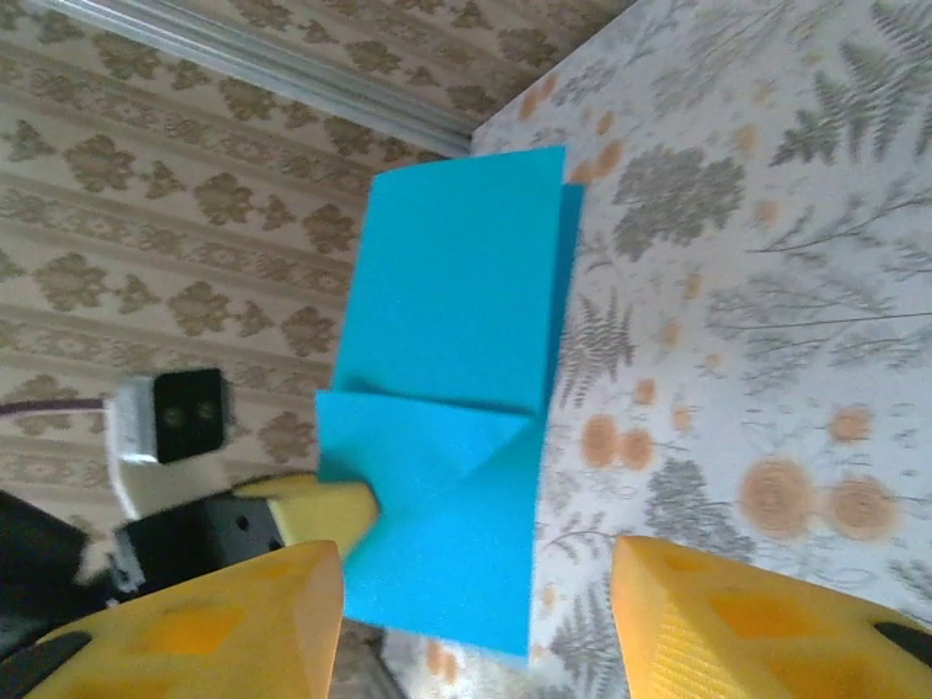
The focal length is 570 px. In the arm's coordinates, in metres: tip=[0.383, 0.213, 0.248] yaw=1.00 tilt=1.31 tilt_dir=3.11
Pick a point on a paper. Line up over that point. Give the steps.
Paper: at (466, 262)
Where the gripper would land: right of the picture
Error right in the picture ≈ -0.067 m
Error up in the picture ≈ 0.127 m
Picture right, in the arm's axes = (cos(yaw), sin(yaw)) = (cos(1.00), sin(1.00)) = (0.540, 0.841)
Picture up, in the arm's axes = (-sin(yaw), cos(yaw)) = (-0.841, 0.540)
Move = error right × picture right + error up × picture up = -0.067 × (0.540, 0.841) + 0.127 × (-0.841, 0.540) = (-0.143, 0.012) m
Target = tip + move = (0.383, 0.213) + (-0.143, 0.012) = (0.240, 0.225) m
Length of the move = √((-0.143)² + 0.012²) = 0.144 m
Lined up to begin with (within 0.02 m)? 0.144 ≥ 0.02, so no
